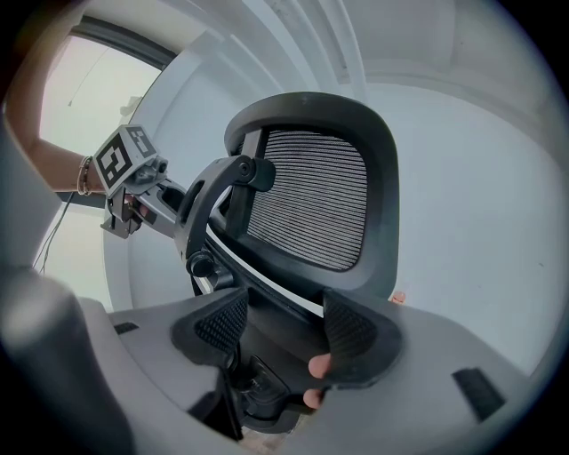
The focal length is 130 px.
- The backrest located at [311, 200] and the spot at [286, 318]: which is further from the camera? Reply in plain English.
- Of the pair the backrest located at [311, 200] and the spot at [286, 318], the one farther out is the backrest located at [311, 200].
- depth from camera for the spot at [270, 200]
(in meters) Reply in plain English.
- Measured from the camera, the spot at [270, 200] is 0.110 meters away.
- Let me know whether the spot at [257, 295] is farther from the camera than 0.044 meters.
- yes
- Tell me the distance from the camera to the spot at [317, 105]. (in meters) Reply in plain English.
- The spot at [317, 105] lies at roughly 0.078 meters from the camera.
